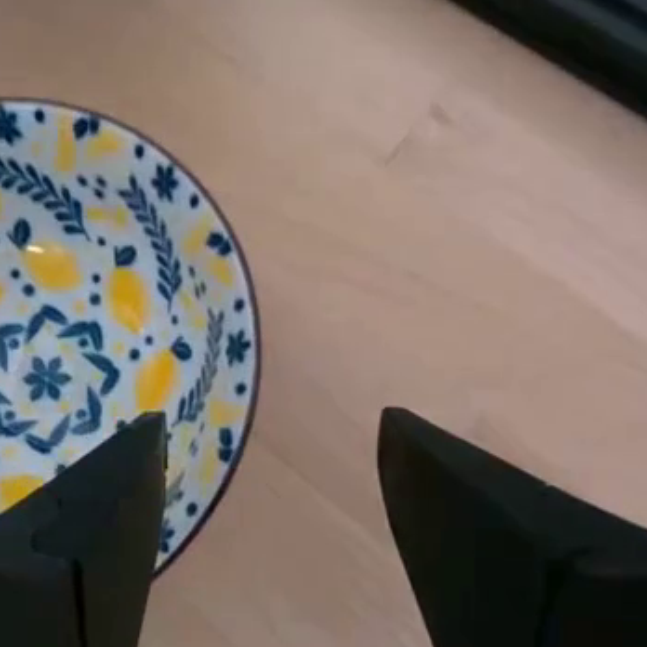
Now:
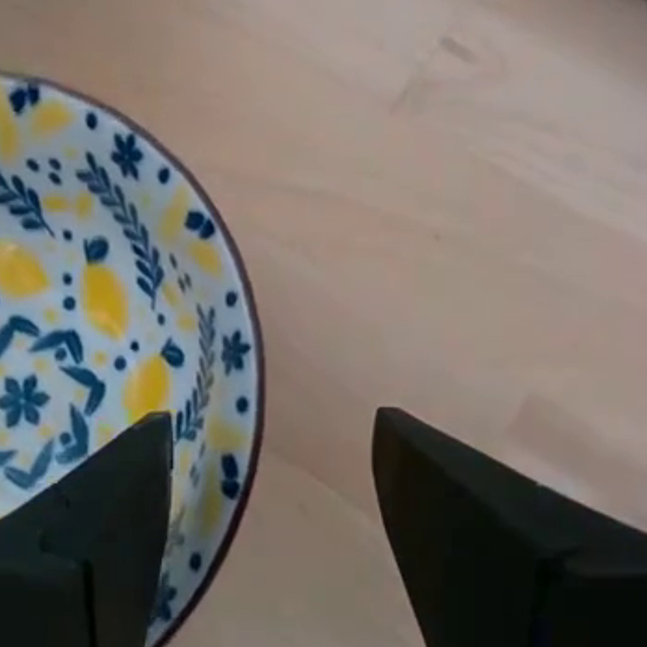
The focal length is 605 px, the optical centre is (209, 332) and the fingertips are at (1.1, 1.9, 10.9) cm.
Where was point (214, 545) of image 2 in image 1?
[207, 499]
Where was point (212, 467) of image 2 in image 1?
[211, 438]
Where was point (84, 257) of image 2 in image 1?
[113, 261]
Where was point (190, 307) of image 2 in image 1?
[202, 310]
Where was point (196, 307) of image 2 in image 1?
[207, 310]
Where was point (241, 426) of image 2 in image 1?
[238, 406]
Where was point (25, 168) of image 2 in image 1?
[74, 182]
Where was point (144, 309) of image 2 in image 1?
[160, 310]
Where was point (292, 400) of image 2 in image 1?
[279, 394]
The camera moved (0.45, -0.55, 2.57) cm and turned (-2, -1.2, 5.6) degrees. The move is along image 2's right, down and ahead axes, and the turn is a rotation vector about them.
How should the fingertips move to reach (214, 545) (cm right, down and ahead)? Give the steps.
Same point in image 1: (207, 499)
Lens distortion: small
Corrected for the turn = (207, 499) rotated by (2, 1.2, -5.6) degrees = (235, 475)
Shift in y = 475 - 545 = -70 px
Pixels from centre = 475 - 332 = 143 px
Depth = (focal length * move down - pixels from centre * move ahead) / shift = (605 * (-0.55) - 143 * 2.57) / (-70) = (-332.75 - 367.51) / (-70) = -700.26 / (-70) = 10.0 cm
Right of the camera = (x - centre x) * depth / focal length = (214 - 209) * 10.0 / 605 = 0.1 cm
Down from the camera = (y - centre y) * depth / focal length = (545 - 332) * 10.0 / 605 = 3.5 cm
From the fingertips = (right, down, depth) - fingertips = (0.1, 3.5, 10.0) - (1.1, 1.9, 10.9) = (-1.0, 1.6, -0.9) cm
Would closing now pinch that exact spot? maybe
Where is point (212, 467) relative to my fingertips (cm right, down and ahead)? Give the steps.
Same point in image 1: (211, 438)
Lens distortion: small
Corrected for the turn = (211, 438) rotated by (2, 1.2, -5.6) degrees = (233, 415)
Shift in y = 415 - 467 = -52 px
Pixels from centre = 415 - 332 = 83 px
Depth = (focal length * move down - pixels from centre * move ahead) / shift = (605 * (-0.55) - 83 * 2.57) / (-52) = (-332.75 - 213.31) / (-52) = -546.06 / (-52) = 10.5 cm
Right of the camera = (x - centre x) * depth / focal length = (212 - 209) * 10.5 / 605 = 0.1 cm
Down from the camera = (y - centre y) * depth / focal length = (467 - 332) * 10.5 / 605 = 2.3 cm
From the fingertips = (right, down, depth) - fingertips = (0.1, 2.3, 10.5) - (1.1, 1.9, 10.9) = (-1.0, 0.4, -0.4) cm
Would closing now pinch that exact spot? yes
